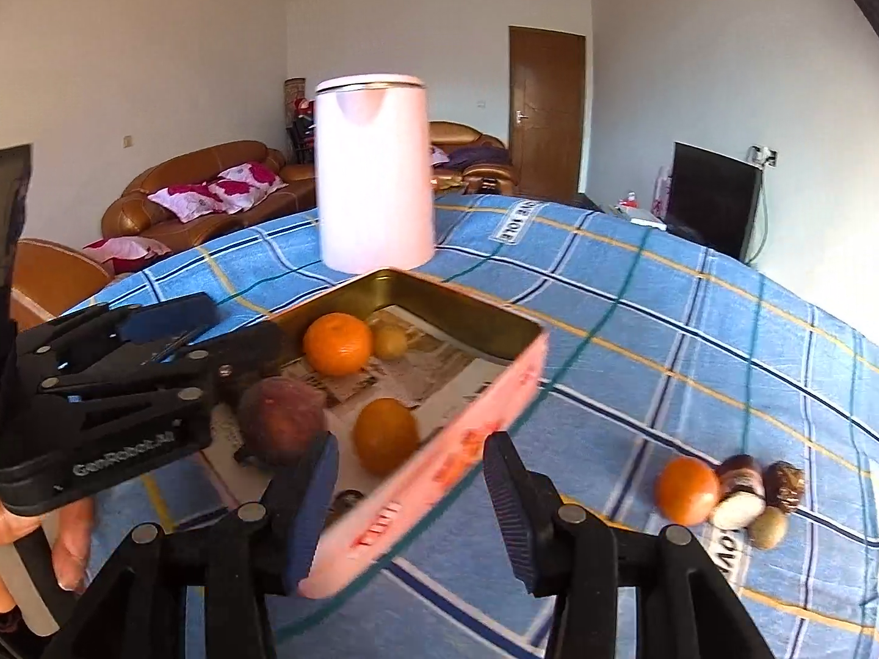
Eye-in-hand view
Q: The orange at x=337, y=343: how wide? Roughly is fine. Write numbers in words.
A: Five centimetres
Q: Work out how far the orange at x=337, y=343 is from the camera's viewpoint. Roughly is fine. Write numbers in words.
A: Twenty-four centimetres
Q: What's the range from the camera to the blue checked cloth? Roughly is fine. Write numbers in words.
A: Twenty-seven centimetres
